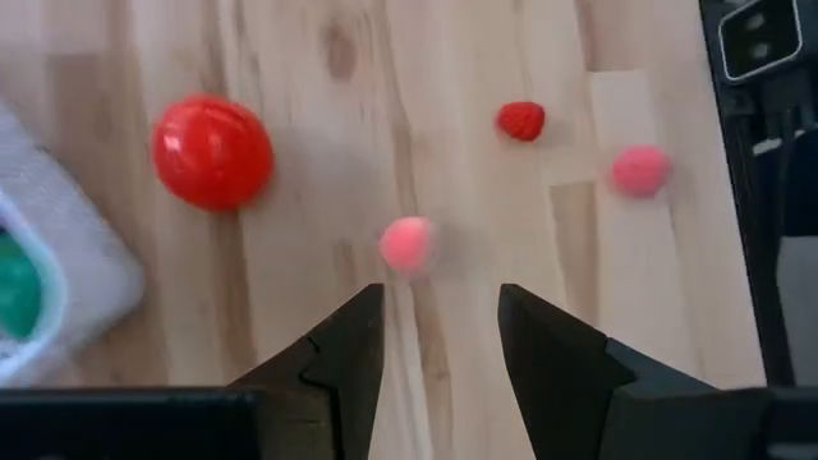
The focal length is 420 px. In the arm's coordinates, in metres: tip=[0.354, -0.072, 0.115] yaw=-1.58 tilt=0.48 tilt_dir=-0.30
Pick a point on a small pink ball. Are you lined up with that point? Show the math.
Small pink ball: pixel (407, 240)
Where the gripper would land: (396, 292)
Gap right in the picture ≈ 0.004 m
Gap up in the picture ≈ 0.027 m
Picture right, in the arm's axes = (cos(yaw), sin(yaw)) = (cos(-1.58), sin(-1.58)) = (-0.009, -1.000)
Picture up, in the arm's axes = (-sin(yaw), cos(yaw)) = (1.000, -0.009)
Move = gap right × picture right + gap up × picture up = 0.004 × (-0.009, -1.000) + 0.027 × (1.000, -0.009) = (0.027, -0.004) m
Target = tip + move = (0.354, -0.072) + (0.027, -0.004) = (0.381, -0.076) m
Length of the move = √(0.027² + (-0.004)²) = 0.027 m
Lined up (within 0.02 m)? 0.027 ≥ 0.02, so no
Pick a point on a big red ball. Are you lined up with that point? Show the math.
Big red ball: pixel (211, 141)
Where the gripper would land: (396, 292)
Gap right in the picture ≈ -0.091 m
Gap up in the picture ≈ 0.070 m
Picture right, in the arm's axes = (cos(yaw), sin(yaw)) = (cos(-1.58), sin(-1.58)) = (-0.009, -1.000)
Picture up, in the arm's axes = (-sin(yaw), cos(yaw)) = (1.000, -0.009)
Move = gap right × picture right + gap up × picture up = -0.091 × (-0.009, -1.000) + 0.070 × (1.000, -0.009) = (0.071, 0.090) m
Target = tip + move = (0.354, -0.072) + (0.071, 0.090) = (0.425, 0.018) m
Length of the move = √(0.071² + 0.090²) = 0.115 m
Lined up (within 0.02 m)? 0.115 ≥ 0.02, so no
